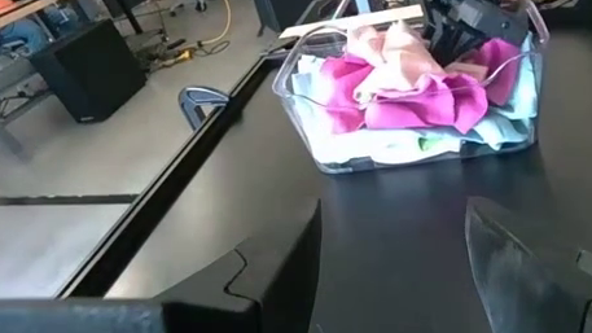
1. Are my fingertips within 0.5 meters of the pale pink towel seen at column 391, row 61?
Yes
